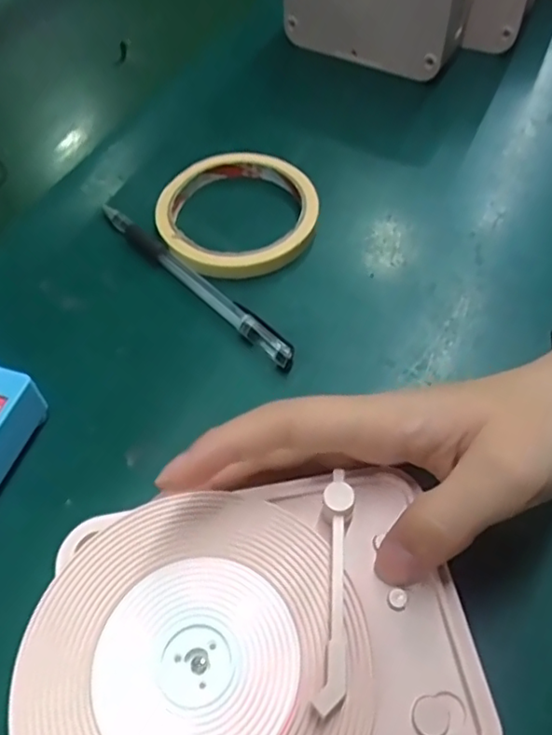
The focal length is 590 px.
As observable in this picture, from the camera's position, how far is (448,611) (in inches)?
7.31

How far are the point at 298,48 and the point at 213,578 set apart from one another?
0.411 m

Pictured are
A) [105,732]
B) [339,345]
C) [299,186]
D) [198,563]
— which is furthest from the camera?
[299,186]

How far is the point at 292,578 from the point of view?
18.8 centimetres

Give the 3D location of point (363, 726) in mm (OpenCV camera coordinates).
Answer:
(24, 99, 166)

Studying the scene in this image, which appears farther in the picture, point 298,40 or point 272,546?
point 298,40

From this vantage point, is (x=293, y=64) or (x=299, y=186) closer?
(x=299, y=186)

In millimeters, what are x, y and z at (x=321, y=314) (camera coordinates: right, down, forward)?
(23, -27, 304)

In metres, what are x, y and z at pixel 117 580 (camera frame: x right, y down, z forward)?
(-0.049, 0.066, 0.187)

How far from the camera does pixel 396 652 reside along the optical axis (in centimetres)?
18.0

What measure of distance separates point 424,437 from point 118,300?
0.191 meters

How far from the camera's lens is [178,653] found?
0.583 feet

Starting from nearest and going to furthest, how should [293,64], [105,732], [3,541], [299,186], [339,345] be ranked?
[105,732], [3,541], [339,345], [299,186], [293,64]

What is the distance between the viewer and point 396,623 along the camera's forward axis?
184 mm

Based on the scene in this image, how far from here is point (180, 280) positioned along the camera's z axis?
316mm

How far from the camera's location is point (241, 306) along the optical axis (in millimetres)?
303

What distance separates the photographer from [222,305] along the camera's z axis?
0.305 m

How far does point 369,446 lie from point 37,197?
306mm

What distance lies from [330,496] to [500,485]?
0.172ft

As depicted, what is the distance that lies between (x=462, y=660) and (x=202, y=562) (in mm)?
84

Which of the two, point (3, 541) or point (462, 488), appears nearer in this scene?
point (462, 488)

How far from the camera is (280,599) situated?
0.604 ft

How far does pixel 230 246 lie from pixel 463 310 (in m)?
0.133
